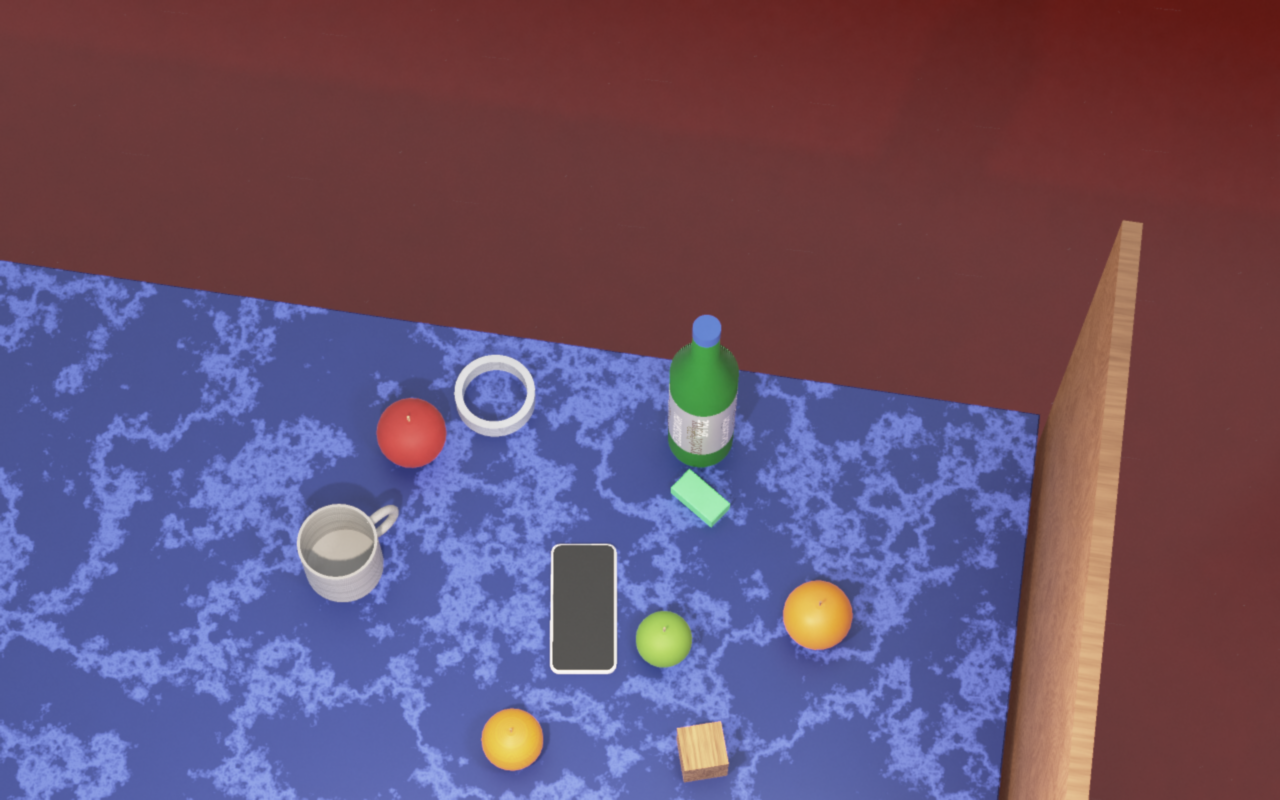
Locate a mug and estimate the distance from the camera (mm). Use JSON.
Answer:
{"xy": [343, 550], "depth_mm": 2900}

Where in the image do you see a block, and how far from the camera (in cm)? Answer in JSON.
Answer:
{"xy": [700, 498], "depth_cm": 290.9}

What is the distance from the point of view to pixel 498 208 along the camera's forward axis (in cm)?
394.4

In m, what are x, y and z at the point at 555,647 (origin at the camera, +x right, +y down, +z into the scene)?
(-0.095, 0.277, 2.850)

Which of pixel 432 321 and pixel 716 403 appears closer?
pixel 716 403

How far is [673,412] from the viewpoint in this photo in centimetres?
284.5

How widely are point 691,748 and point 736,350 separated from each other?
3.870 ft

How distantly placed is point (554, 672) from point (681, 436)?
30.1 cm

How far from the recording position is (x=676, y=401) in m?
2.81

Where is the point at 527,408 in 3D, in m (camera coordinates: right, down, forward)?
(-0.130, 0.010, 2.948)

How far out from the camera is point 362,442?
295.7 centimetres

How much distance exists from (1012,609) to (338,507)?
0.77m

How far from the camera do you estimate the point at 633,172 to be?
3.97 metres

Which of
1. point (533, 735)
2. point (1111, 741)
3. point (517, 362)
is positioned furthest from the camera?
point (1111, 741)

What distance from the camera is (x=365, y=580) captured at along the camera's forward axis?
2845mm

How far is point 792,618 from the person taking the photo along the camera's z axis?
2.81 metres

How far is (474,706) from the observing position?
9.290 feet

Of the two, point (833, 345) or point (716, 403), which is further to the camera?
point (833, 345)

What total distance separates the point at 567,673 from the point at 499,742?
0.429 feet
